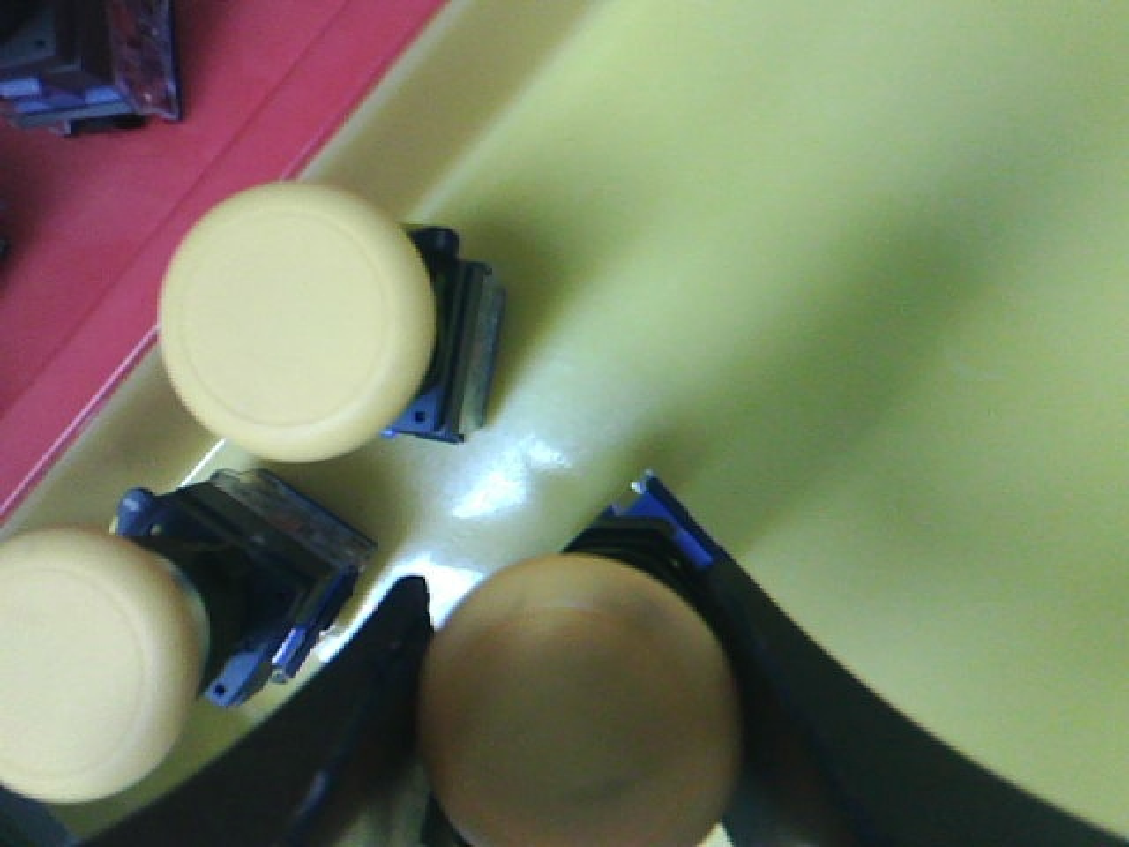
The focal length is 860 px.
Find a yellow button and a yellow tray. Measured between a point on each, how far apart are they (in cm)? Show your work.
Yellow button: at (579, 706), depth: about 8.9 cm
Yellow tray: at (847, 263), depth: about 18.1 cm
Difference in the image plane: about 8.3 cm
Depth difference = 18.1 - 8.9 = 9.2 cm
Straight-line distance = sqrt(difference in the image plane^2 + depth difference^2) = sqrt(8.3^2 + 9.2^2) = 12.4 cm
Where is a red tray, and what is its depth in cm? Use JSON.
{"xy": [214, 126], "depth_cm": 19.6}
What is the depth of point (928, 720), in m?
0.178
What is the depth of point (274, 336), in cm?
11.9
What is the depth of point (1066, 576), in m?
0.175
